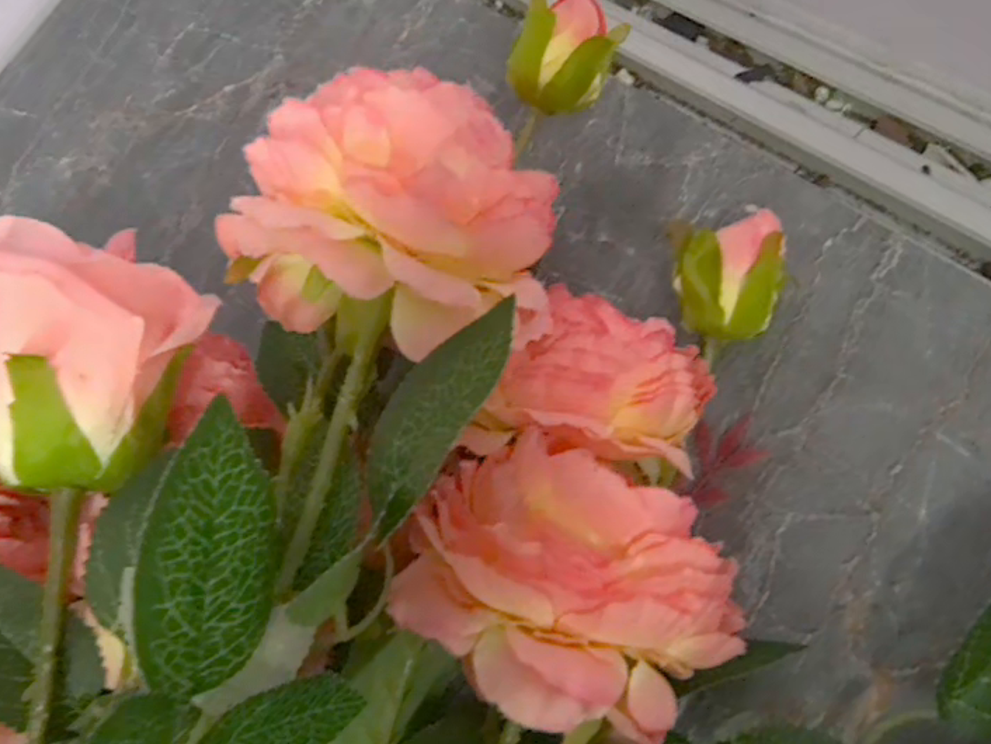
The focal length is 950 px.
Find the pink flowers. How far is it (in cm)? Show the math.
Position in the image: (393, 195)
Opposite edges: (249, 166), (543, 254)
Size in pixels = sqrt((543 - 249)**2 + (254 - 166)**2) = 307 px
Physical size ~ 6.6 cm
Depth = focal length * physical size / size in pixels = 950 * 6.6 / 307 = 20.4 cm
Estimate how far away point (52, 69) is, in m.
0.438
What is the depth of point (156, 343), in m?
0.220
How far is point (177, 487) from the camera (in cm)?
17.4
